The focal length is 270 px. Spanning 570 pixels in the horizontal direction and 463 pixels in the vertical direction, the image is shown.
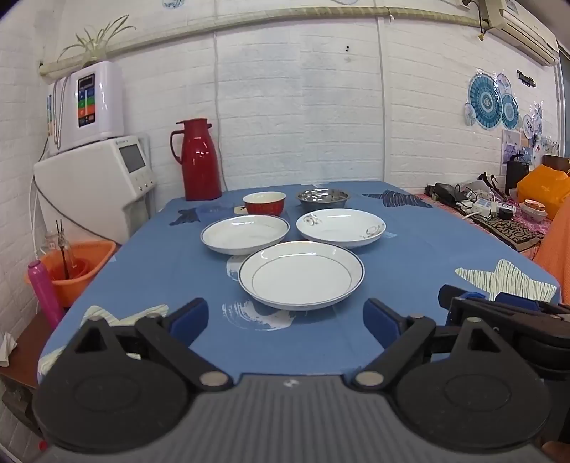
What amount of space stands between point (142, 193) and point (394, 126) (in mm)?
1031

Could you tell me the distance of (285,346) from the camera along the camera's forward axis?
0.277 metres

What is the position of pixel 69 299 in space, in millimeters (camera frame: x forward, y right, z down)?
(546, -649, 180)

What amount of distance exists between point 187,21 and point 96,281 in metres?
0.980

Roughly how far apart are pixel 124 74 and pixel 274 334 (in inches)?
43.75

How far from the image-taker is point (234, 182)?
1.014 meters

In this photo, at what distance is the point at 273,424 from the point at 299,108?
1.048m

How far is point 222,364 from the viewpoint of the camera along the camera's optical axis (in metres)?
0.253

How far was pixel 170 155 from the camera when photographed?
925 mm

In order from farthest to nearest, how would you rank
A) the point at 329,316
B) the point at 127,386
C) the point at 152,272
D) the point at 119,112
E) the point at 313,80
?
the point at 313,80 > the point at 119,112 > the point at 152,272 > the point at 329,316 > the point at 127,386

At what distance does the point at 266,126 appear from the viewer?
0.955 metres

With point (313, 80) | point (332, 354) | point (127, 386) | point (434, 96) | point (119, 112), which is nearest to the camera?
point (127, 386)

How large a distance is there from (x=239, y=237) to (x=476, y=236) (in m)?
0.538

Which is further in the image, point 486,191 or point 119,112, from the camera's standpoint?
point 486,191

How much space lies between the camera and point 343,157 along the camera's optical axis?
104.8 cm

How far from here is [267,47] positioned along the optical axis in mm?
830

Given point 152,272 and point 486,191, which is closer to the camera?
point 152,272

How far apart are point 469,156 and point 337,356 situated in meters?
1.351

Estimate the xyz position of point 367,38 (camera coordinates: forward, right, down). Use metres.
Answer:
(0.859, 0.308, -0.836)

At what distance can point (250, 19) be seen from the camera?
74.2 centimetres

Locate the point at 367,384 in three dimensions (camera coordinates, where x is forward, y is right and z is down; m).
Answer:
(0.057, 0.018, 0.037)

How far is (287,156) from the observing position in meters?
1.012

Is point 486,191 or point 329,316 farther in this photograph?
point 486,191
